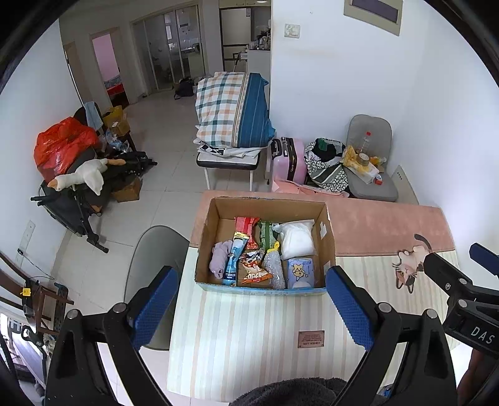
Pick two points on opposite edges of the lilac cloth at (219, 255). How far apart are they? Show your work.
Real size ≈ 10.0 cm
Edges: (213, 275), (224, 241)
Apparent size = sqrt((224 - 213)^2 + (275 - 241)^2) = 36 px
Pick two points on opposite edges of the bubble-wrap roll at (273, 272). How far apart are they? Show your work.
Real size ≈ 11.0 cm
Edges: (268, 249), (277, 289)
Apparent size = sqrt((277 - 268)^2 + (289 - 249)^2) = 41 px
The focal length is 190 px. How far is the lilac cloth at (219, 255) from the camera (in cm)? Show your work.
Depth = focal length * real size / apparent size = 190 * 10.0 / 36 = 52.8 cm
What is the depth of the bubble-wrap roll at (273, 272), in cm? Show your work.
Depth = focal length * real size / apparent size = 190 * 11.0 / 41 = 51.0 cm
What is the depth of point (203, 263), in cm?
47.8
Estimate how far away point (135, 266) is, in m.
0.41
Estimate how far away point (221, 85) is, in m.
1.08
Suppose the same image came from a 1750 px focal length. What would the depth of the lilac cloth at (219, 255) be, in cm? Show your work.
Depth = focal length * real size / apparent size = 1750 * 10.0 / 36 = 486.1 cm
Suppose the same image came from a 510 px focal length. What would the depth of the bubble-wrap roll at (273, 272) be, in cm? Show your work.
Depth = focal length * real size / apparent size = 510 * 11.0 / 41 = 136.8 cm
